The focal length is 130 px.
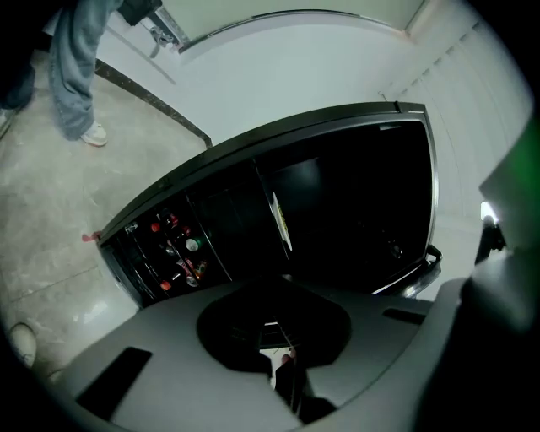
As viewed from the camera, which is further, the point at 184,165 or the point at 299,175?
the point at 299,175

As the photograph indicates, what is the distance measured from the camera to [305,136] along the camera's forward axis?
13.9cm

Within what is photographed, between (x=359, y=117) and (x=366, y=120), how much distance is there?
12 mm

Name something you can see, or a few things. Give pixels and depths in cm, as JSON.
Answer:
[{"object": "black fridge", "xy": [337, 202], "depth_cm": 45.0}]

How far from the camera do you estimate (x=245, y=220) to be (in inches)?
18.73

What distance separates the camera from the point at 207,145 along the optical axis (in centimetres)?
141.3

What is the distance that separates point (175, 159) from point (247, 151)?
1.08 metres

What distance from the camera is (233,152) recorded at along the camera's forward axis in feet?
0.48

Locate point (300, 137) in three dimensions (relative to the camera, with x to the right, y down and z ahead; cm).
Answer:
(3.8, -9.4, 13.9)

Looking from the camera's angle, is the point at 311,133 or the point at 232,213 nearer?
the point at 311,133

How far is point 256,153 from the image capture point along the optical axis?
14.8cm

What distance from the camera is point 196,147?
1.18 metres

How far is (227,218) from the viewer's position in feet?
1.56

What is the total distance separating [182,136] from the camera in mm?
975

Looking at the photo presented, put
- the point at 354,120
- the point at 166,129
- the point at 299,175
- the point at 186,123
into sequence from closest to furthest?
the point at 354,120 < the point at 299,175 < the point at 166,129 < the point at 186,123

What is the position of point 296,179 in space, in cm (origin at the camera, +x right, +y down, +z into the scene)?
(9.5, -12.3, 43.5)

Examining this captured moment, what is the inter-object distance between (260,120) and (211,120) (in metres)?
0.59

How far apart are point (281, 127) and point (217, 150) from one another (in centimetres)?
8.5
